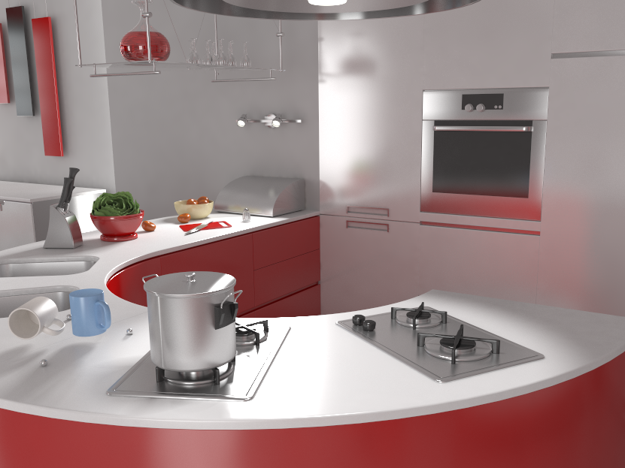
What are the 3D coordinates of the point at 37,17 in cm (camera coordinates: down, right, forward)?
(-161, -205, 505)

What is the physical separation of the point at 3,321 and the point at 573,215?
7.63 ft

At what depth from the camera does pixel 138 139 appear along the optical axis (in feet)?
14.4

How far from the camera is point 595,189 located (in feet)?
9.48

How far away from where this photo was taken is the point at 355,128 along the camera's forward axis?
3.49 meters

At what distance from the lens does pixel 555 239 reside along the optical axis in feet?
9.89

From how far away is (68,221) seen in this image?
2.74 m

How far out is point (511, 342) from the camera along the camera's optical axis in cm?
157

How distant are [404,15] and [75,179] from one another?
4027mm

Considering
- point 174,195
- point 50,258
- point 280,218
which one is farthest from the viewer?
point 174,195

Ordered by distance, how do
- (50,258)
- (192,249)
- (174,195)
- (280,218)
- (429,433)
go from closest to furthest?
(429,433) < (50,258) < (192,249) < (280,218) < (174,195)

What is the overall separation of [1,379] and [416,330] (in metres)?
0.95

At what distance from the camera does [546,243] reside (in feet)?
9.97

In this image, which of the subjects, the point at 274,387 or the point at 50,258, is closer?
the point at 274,387

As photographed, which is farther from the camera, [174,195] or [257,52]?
[174,195]

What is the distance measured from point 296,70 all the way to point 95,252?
156 centimetres

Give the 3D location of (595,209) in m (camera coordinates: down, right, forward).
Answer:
(-0.10, 1.24, 2.90)

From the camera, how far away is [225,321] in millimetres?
1338

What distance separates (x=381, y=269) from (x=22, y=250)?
1.75 metres

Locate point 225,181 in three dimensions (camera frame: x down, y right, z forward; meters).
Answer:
(-0.32, -0.52, 4.03)

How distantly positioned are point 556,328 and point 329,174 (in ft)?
6.85

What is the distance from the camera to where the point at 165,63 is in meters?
2.83

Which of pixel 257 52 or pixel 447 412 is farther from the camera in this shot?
pixel 257 52
